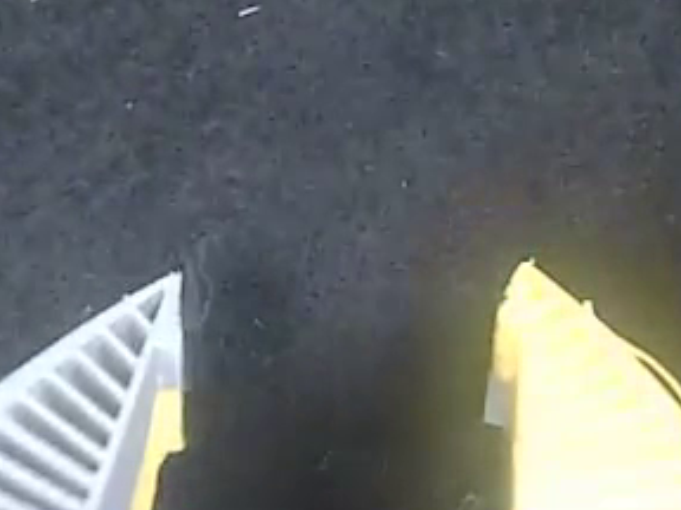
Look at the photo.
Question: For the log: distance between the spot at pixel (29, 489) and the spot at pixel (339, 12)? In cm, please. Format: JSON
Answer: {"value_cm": 7.4}

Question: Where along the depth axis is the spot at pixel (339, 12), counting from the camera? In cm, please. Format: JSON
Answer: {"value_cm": 13.8}

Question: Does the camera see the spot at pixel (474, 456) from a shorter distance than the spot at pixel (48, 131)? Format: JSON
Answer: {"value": false}

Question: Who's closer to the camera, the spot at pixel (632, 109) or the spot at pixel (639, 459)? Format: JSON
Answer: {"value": "spot at pixel (639, 459)"}

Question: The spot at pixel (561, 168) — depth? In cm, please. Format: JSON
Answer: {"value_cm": 14.9}

